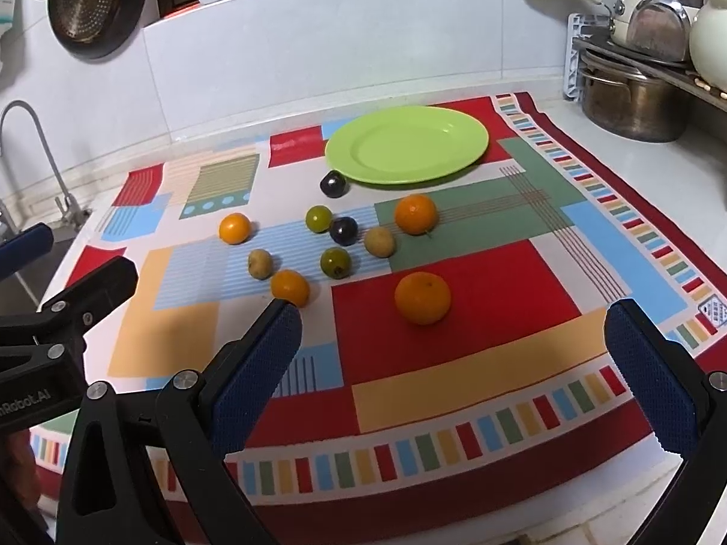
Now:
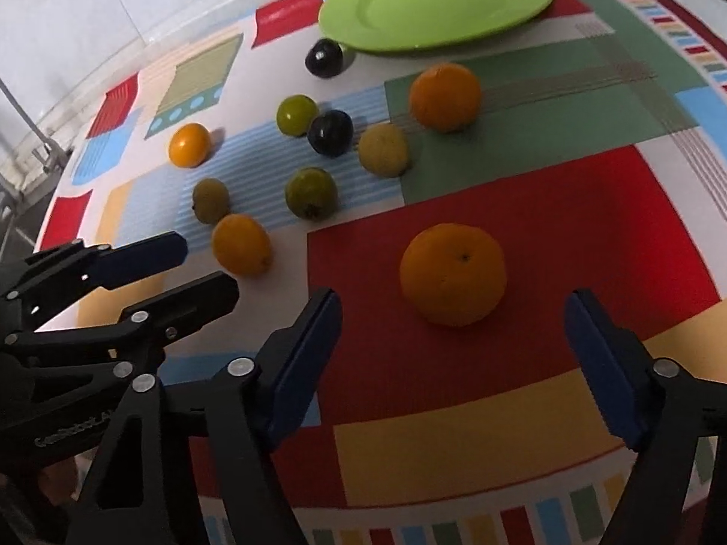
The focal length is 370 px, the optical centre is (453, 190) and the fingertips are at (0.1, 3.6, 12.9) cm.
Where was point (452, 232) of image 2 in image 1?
[422, 274]
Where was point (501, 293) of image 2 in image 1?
[448, 307]
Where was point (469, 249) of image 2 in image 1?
[432, 281]
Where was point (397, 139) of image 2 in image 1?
[387, 235]
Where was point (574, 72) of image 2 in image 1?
[495, 199]
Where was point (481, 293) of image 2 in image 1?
[438, 306]
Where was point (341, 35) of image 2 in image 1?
[342, 168]
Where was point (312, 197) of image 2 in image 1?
[339, 263]
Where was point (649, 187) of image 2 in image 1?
[536, 261]
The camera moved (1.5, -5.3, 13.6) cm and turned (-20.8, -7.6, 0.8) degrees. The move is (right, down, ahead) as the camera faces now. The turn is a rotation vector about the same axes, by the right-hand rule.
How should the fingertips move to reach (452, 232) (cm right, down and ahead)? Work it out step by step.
Match in image 1: (422, 274)
Lens distortion: small
Without the rotation = (422, 274) rotated by (20.8, 7.6, -0.8) degrees = (472, 138)
Disparity in y = 138 − 232 = -94 px
Pixels from centre = 138 − 190 = -52 px
Depth = (focal length × move down − pixels from centre × move ahead) / disparity = (370 × (-5.3) − (-52) × 13.6) / (-94) = (-1961 − (-707.2)) / (-94) = -1253.8 / (-94) = 13.3 cm
Right of the camera = (x − centre x) × depth / focal length = (452 − 453) × 13.3 / 370 = 0.0 cm
Down from the camera = (y − centre y) × depth / focal length = (232 − 190) × 13.3 / 370 = 1.5 cm
From the fingertips = (right, down, depth) − fingertips = (0.0, 1.5, 13.3) − (0.1, 3.6, 12.9) = (-0.1, -2.1, 0.4) cm
Between the fingers? no
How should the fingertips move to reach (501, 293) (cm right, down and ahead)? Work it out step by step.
Match in image 1: (448, 307)
Lens distortion: small
Without the rotation = (448, 307) rotated by (20.8, 7.6, -0.8) degrees = (498, 169)
Disparity in y = 169 − 293 = -124 px
Pixels from centre = 169 − 190 = -21 px
Depth = (focal length × move down − pixels from centre × move ahead) / disparity = (370 × (-5.3) − (-21) × 13.6) / (-124) = (-1961 − (-285.6)) / (-124) = -1675.4 / (-124) = 13.5 cm
Right of the camera = (x − centre x) × depth / focal length = (501 − 453) × 13.5 / 370 = 1.8 cm
Down from the camera = (y − centre y) × depth / focal length = (293 − 190) × 13.5 / 370 = 3.8 cm
From the fingertips = (right, down, depth) − fingertips = (1.8, 3.8, 13.5) − (0.1, 3.6, 12.9) = (1.7, 0.2, 0.6) cm
Between the fingers? maybe
